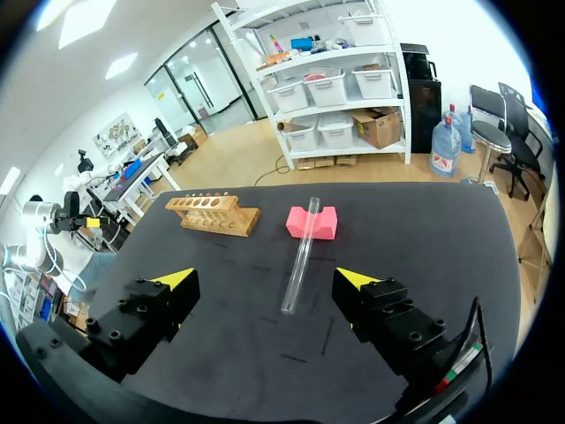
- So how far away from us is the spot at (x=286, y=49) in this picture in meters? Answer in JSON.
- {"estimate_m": 1.29}
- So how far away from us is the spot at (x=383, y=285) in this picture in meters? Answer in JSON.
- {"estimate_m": 0.07}
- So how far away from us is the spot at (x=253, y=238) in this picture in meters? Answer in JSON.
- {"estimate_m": 0.37}
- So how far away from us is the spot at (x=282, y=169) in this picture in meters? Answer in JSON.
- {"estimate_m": 1.93}
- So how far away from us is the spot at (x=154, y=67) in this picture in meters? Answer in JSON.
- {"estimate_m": 2.96}
